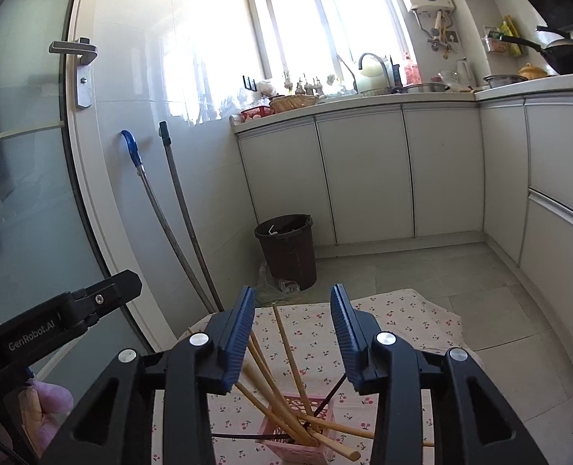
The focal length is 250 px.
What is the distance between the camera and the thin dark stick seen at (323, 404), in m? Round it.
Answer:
0.23 m
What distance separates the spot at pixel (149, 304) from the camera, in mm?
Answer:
473 mm
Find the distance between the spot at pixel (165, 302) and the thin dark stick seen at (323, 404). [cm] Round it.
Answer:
57 cm
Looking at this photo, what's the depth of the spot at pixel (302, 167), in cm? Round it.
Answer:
113 cm
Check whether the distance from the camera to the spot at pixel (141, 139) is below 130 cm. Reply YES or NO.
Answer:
YES
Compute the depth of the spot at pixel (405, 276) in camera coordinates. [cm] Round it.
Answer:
99 cm
